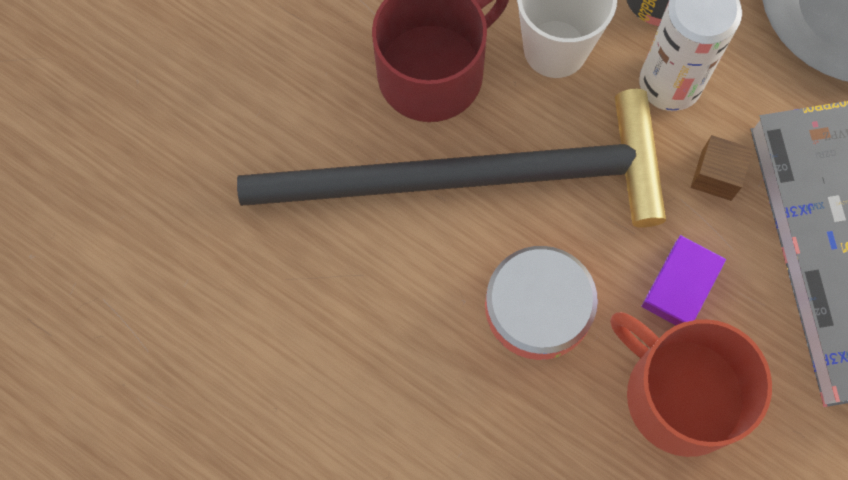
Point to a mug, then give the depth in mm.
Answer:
[694, 384], 878 mm

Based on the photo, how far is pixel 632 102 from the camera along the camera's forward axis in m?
0.921

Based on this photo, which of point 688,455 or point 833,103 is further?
point 833,103

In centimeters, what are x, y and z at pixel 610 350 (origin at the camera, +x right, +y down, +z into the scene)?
(14.6, 8.7, 89.1)

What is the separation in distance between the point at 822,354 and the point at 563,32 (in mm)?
337

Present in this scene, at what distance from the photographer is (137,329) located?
900mm

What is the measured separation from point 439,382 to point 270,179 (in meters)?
0.210

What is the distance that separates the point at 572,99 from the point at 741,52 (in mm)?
150

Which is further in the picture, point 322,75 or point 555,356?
point 322,75

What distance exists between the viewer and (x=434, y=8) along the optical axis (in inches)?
36.88

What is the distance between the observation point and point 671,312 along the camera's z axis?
2.880ft

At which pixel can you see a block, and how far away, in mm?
[683,282], 884 mm

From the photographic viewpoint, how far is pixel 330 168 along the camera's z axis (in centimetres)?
91.5

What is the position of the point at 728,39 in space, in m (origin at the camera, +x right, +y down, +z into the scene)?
(0.222, -0.146, 0.829)

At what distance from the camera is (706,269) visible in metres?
0.887

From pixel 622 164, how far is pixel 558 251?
94 millimetres

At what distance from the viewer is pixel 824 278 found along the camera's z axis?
87.5 cm

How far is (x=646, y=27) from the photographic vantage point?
969mm
